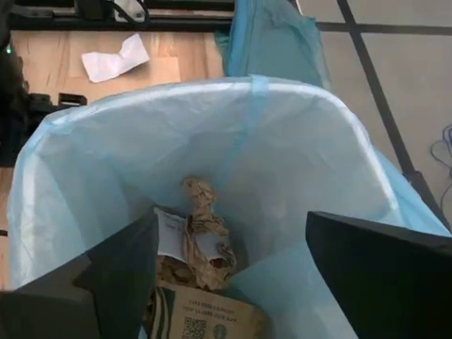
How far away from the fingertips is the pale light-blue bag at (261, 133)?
106 mm
